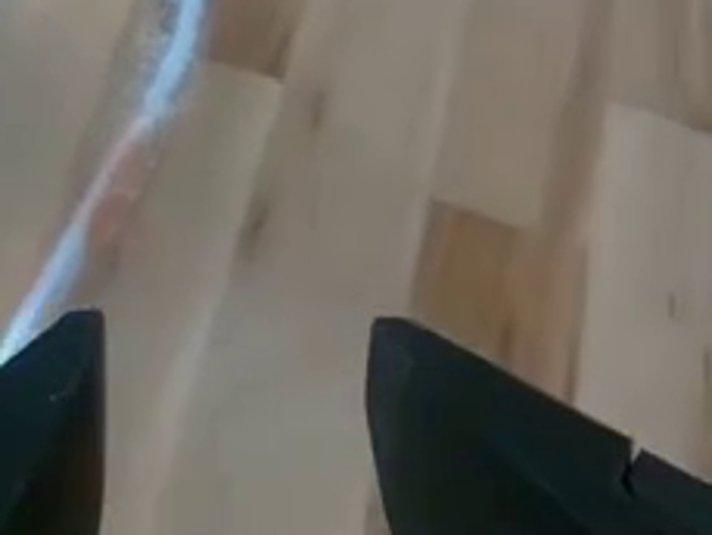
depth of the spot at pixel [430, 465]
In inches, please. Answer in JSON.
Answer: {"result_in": 3.6}
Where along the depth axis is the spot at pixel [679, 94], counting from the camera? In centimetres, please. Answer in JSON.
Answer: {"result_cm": 31.0}
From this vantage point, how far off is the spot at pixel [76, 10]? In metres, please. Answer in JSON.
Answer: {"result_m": 0.256}
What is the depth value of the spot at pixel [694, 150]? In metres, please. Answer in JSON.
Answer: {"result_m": 0.302}
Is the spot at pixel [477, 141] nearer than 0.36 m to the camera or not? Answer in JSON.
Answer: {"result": true}
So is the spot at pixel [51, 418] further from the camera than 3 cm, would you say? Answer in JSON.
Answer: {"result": true}
